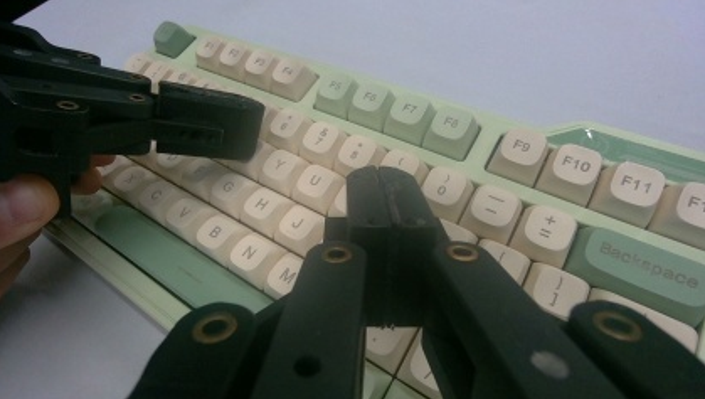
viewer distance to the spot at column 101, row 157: 14.8 cm
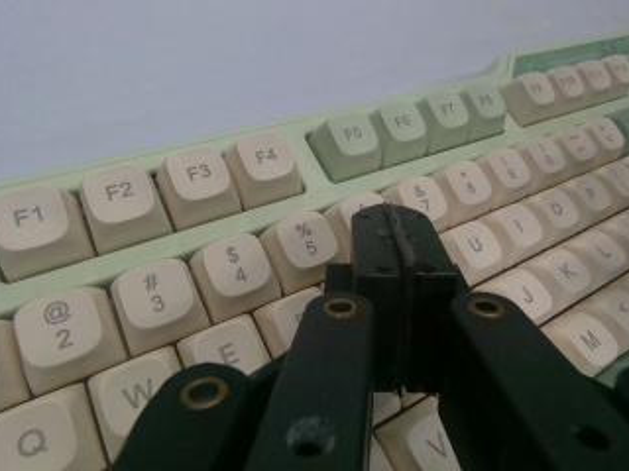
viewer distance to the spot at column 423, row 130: 13.6 cm
